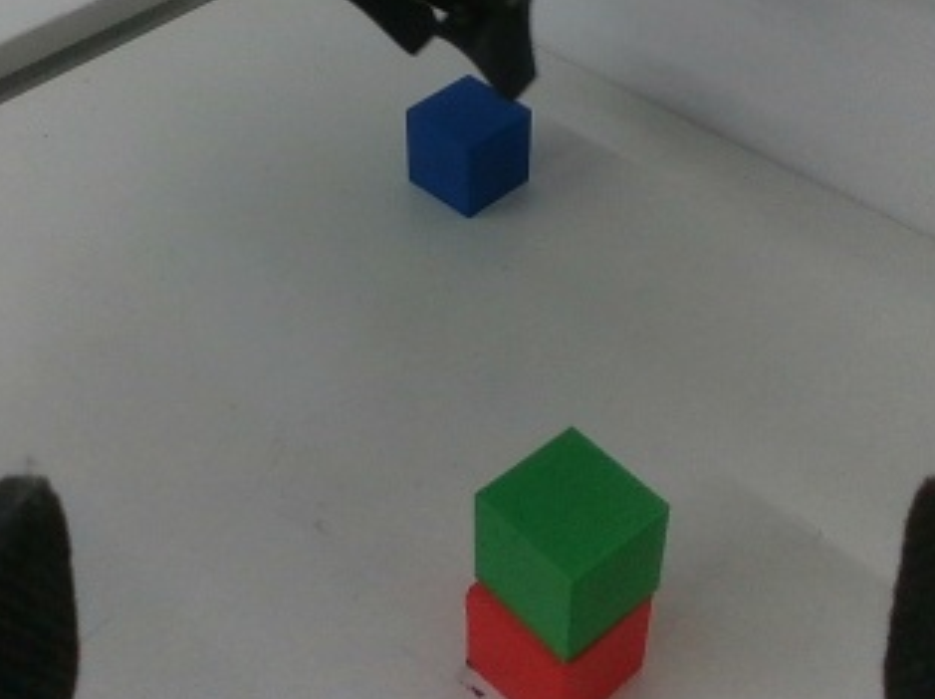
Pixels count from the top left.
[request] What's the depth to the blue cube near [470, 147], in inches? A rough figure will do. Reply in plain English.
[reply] The blue cube near [470, 147] appears at a camera distance of 29 inches.
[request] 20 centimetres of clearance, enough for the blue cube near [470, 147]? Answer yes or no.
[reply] Yes.
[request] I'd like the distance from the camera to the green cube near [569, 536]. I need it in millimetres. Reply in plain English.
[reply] Seen from the camera, the green cube near [569, 536] lies at a depth of 464 millimetres.
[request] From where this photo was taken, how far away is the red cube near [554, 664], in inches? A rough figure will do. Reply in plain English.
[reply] Along the camera's viewing axis, the red cube near [554, 664] is 19 inches out.
